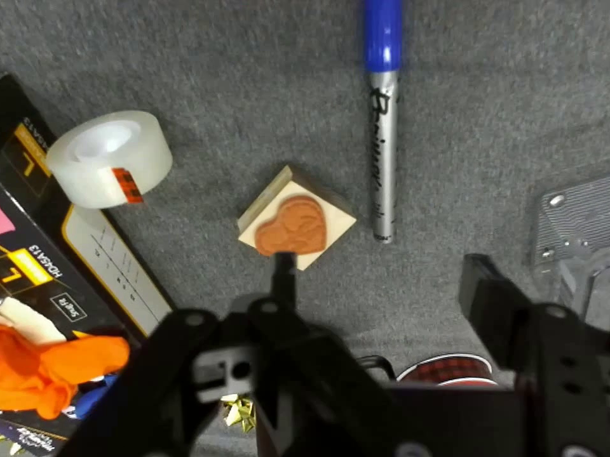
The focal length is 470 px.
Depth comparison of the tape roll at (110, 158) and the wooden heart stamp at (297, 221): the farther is the wooden heart stamp.
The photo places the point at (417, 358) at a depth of 43 cm.
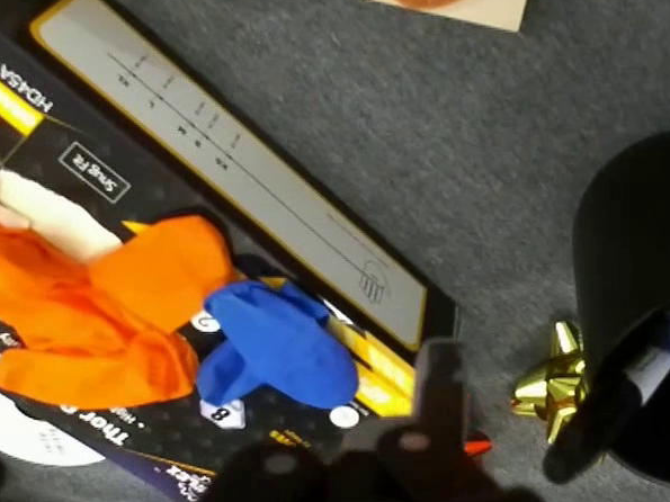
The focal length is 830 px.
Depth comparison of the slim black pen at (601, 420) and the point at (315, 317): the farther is the point at (315, 317).
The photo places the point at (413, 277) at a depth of 34 cm.
